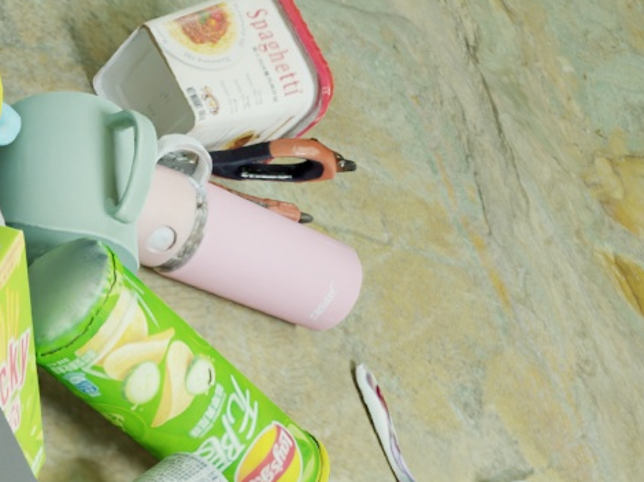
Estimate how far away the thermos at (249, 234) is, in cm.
81.6
